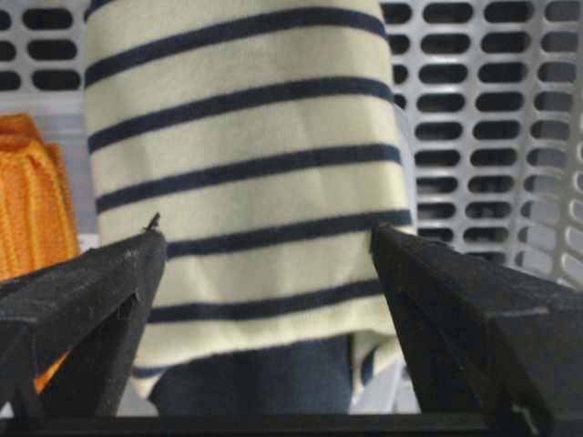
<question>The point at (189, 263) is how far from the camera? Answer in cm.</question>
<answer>17.9</answer>
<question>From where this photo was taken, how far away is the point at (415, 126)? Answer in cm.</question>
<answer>27.9</answer>
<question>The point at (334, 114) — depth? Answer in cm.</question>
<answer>17.4</answer>
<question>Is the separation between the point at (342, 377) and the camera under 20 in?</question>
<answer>yes</answer>
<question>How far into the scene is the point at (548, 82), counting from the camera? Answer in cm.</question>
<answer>28.5</answer>
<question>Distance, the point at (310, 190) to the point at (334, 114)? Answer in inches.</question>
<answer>0.9</answer>
